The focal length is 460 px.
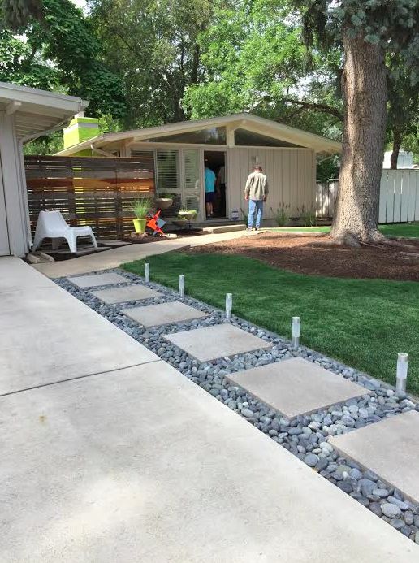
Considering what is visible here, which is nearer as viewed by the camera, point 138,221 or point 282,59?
point 138,221

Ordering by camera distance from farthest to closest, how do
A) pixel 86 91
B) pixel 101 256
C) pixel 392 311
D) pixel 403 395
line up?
pixel 86 91 > pixel 101 256 > pixel 392 311 > pixel 403 395

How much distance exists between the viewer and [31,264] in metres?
7.54

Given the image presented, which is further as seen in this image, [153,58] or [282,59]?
[153,58]

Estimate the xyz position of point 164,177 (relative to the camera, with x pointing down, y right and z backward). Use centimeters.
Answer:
(-293, -127, -1293)

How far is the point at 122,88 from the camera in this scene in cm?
2081

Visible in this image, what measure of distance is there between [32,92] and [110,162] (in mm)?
3544

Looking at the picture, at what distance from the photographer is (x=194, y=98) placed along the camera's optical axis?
61.3 feet

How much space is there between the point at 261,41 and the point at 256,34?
5.26ft

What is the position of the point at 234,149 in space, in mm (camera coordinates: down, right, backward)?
(-3972, 748, -13859)

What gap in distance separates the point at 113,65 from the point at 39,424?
23263 mm

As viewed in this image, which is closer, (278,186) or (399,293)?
(399,293)

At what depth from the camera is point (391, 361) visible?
322cm

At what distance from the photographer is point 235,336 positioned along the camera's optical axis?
376cm

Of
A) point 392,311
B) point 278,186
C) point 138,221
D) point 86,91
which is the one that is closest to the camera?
point 392,311

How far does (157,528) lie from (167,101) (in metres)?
24.4

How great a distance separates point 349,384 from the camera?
2.84m

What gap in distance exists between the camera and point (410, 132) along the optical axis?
17.7 m

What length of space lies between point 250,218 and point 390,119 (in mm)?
6072

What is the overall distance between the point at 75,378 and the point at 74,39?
19752 mm

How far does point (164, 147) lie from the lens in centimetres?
1274

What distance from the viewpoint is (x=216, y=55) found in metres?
20.2

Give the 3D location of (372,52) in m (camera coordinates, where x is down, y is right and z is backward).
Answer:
(-4.13, 2.94, -8.28)
